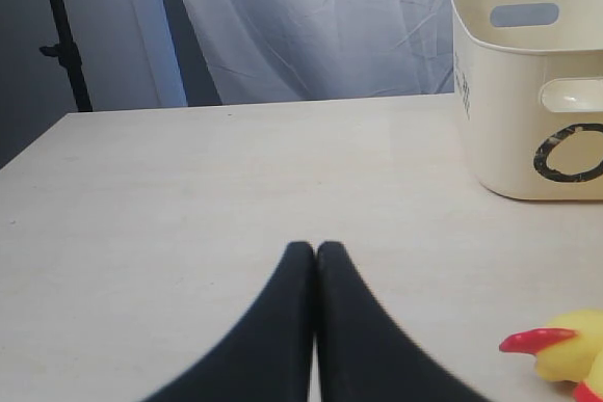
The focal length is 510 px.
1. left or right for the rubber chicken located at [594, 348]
right
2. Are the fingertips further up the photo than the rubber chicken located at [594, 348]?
yes
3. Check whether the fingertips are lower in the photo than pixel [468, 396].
no
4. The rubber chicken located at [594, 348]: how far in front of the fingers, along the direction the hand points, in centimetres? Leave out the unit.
10.9
